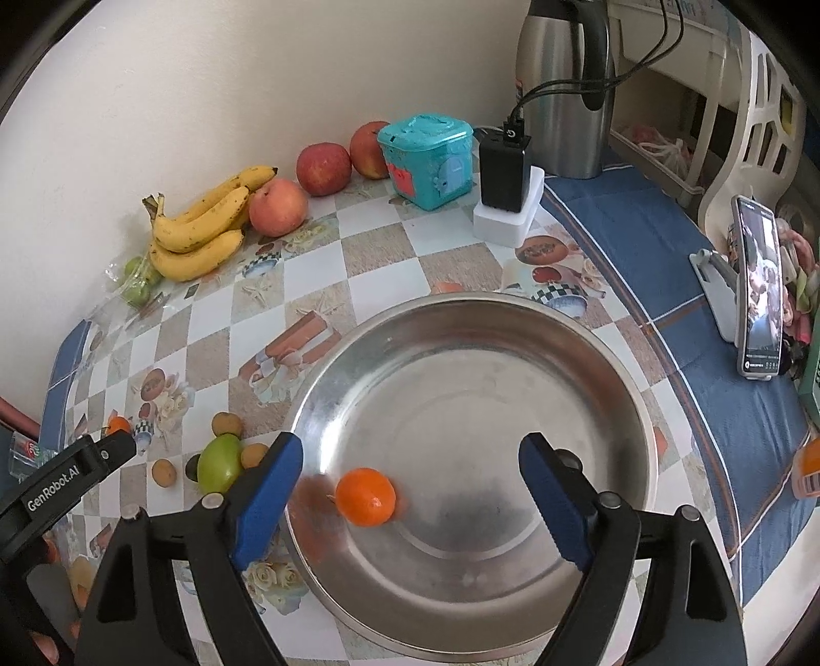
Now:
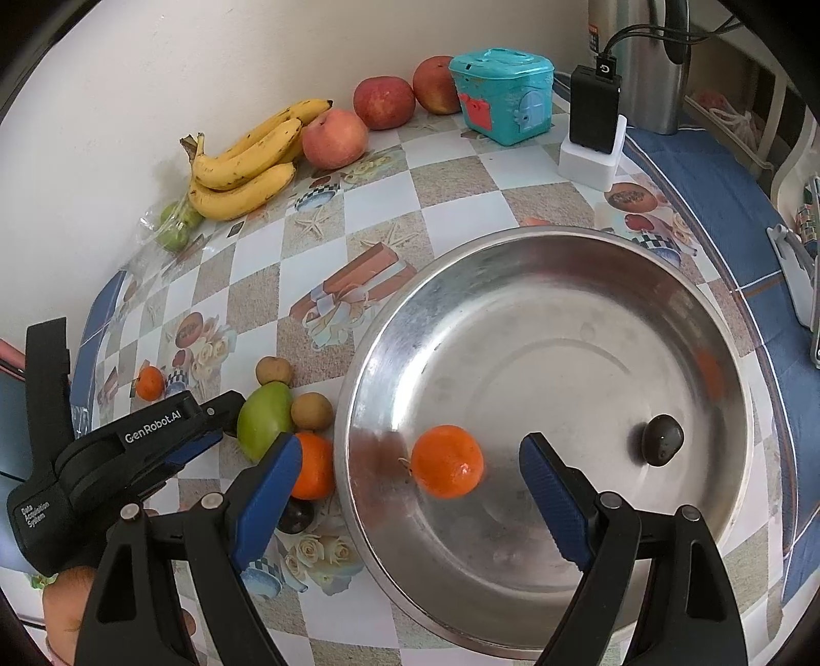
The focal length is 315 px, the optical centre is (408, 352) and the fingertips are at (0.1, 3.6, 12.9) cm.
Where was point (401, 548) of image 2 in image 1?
[337, 572]
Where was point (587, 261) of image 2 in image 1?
[486, 320]
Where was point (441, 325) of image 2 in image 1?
[360, 384]
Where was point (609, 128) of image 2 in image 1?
[517, 189]
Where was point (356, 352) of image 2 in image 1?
[290, 408]
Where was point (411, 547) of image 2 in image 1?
[346, 571]
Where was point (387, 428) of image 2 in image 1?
[317, 471]
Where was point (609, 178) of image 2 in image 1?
[520, 235]
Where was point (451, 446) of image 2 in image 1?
[365, 484]
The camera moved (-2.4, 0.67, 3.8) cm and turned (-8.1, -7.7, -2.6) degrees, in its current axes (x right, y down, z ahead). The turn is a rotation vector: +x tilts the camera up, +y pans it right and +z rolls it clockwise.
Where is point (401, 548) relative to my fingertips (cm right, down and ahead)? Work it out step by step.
In image 1: (337, 572)
Lens distortion: too large to triangulate
Depth by eye: about 13.9 cm
Right of the camera: about -0.4 cm
Down from the camera: about 10.1 cm
From the fingertips = (right, down, depth) - fingertips = (-0.4, 10.1, 13.9) - (0.1, 3.6, 12.9) = (-0.5, 6.5, 1.0) cm
If I closed now, would that point be between the fingertips? no
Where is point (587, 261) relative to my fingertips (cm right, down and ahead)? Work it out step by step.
In image 1: (486, 320)
Lens distortion: too large to triangulate
Depth by eye: about 16.3 cm
Right of the camera: about 10.8 cm
Down from the camera: about -5.5 cm
From the fingertips = (right, down, depth) - fingertips = (10.8, -5.5, 16.3) - (0.1, 3.6, 12.9) = (10.7, -9.1, 3.4) cm
If I closed now, would that point be between the fingertips? no
